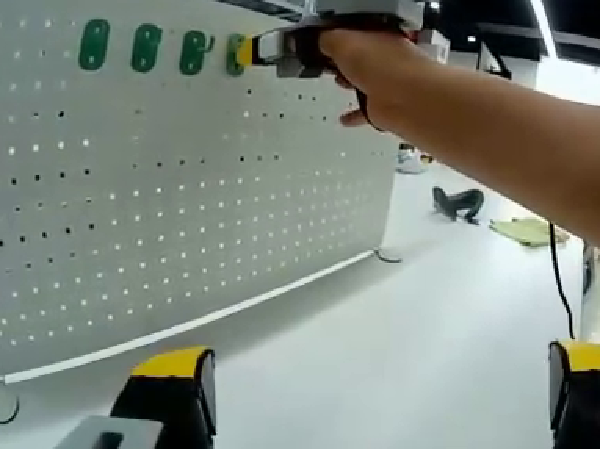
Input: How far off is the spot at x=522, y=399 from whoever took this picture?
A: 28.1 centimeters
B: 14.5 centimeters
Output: A
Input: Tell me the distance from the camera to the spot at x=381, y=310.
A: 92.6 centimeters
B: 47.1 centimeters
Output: B
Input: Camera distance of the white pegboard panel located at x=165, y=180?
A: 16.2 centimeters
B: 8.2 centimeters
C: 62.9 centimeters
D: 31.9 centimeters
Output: D
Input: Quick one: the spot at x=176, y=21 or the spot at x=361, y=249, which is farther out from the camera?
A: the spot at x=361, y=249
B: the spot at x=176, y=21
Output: A
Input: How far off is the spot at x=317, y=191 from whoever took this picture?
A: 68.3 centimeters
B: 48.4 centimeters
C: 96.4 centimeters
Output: B
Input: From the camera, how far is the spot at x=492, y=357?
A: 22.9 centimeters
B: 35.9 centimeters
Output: B
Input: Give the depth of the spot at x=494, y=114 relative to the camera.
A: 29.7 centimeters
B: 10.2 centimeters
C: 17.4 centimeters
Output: C
